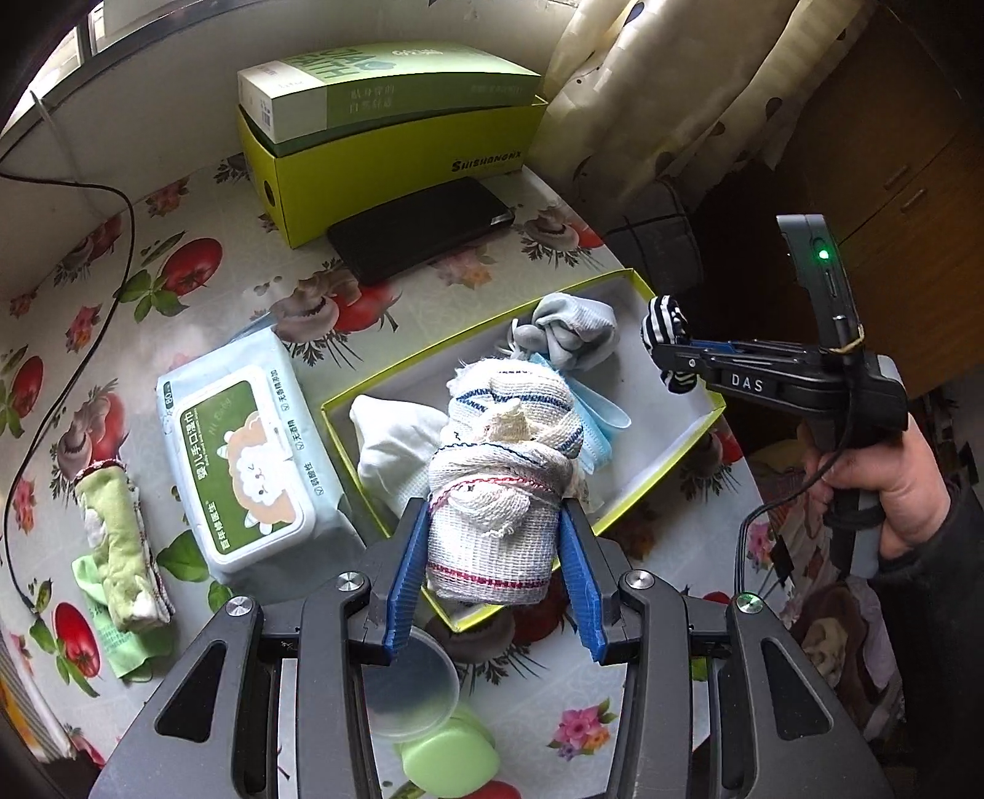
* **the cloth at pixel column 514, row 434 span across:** 4 centimeters
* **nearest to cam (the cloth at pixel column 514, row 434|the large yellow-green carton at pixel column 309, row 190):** the cloth
